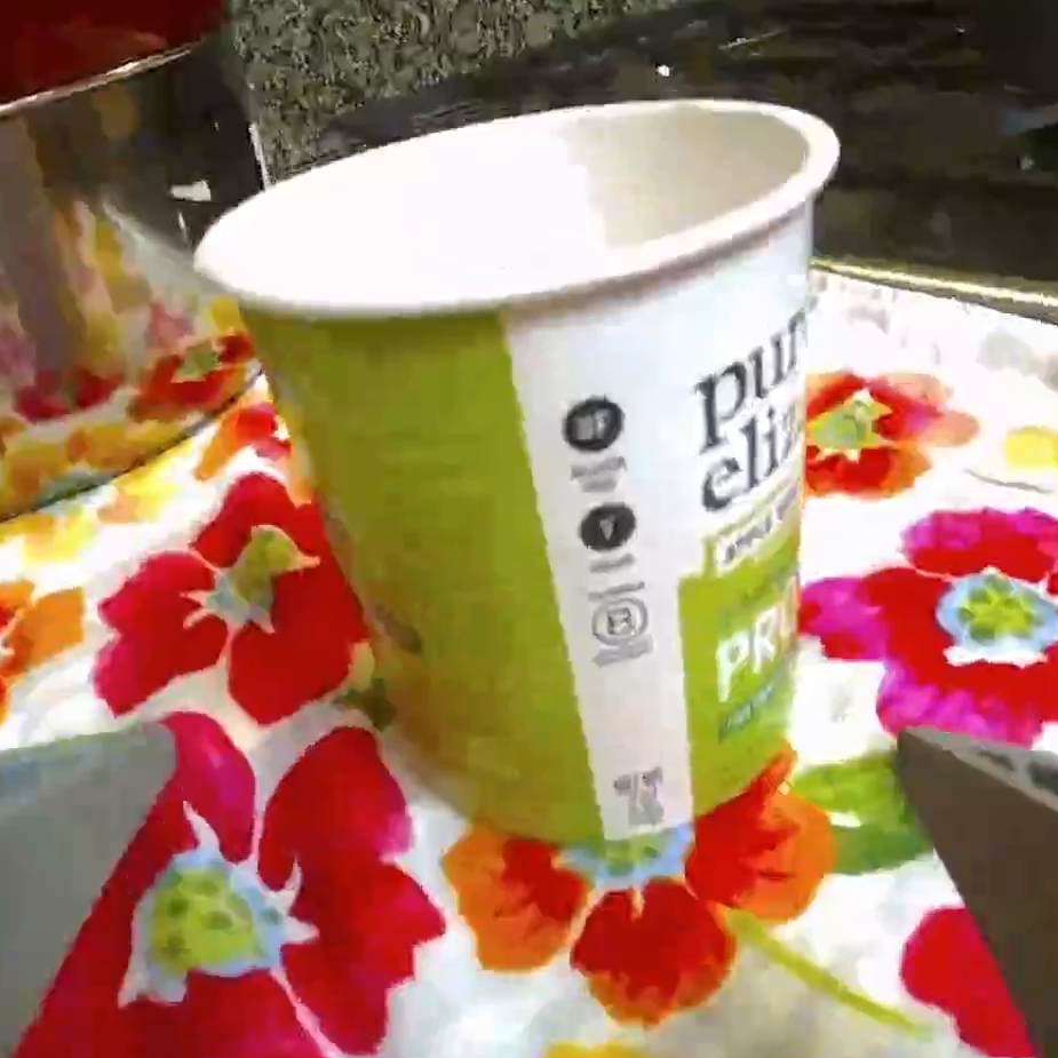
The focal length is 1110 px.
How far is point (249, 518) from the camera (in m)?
0.268
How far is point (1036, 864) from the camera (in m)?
0.085
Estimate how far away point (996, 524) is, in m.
0.217
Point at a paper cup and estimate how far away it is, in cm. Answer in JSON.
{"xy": [525, 333], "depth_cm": 11.6}
